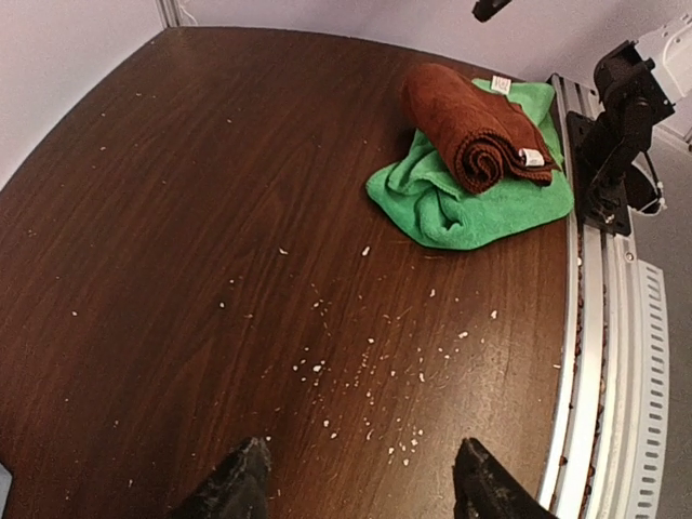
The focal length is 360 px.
Of the pair the spot at pixel (72, 427) and the spot at pixel (535, 258), the one farther out is the spot at pixel (535, 258).
From the lens, the spot at pixel (264, 230) is about 12.1 inches away.
Relative to the camera, the spot at pixel (364, 76) sits at a depth of 16.8 inches.
In the depth comparison of the spot at pixel (531, 364) and the spot at pixel (261, 191), the closer one is the spot at pixel (531, 364).
The distance from the camera to the spot at pixel (567, 146) comes out to 15.0 inches.
